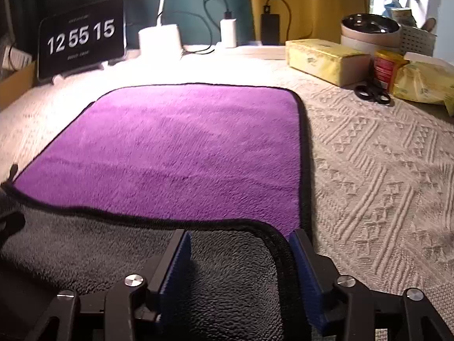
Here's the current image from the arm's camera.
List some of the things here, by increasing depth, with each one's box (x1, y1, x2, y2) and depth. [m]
yellow tissue box: [286, 39, 371, 87]; 0.315 m
black scissors: [354, 82, 391, 106]; 0.322 m
white power adapter: [220, 18, 237, 48]; 0.415 m
black power adapter: [260, 5, 280, 45]; 0.421 m
white power strip: [184, 42, 286, 60]; 0.448 m
white power adapter: [138, 24, 183, 61]; 0.461 m

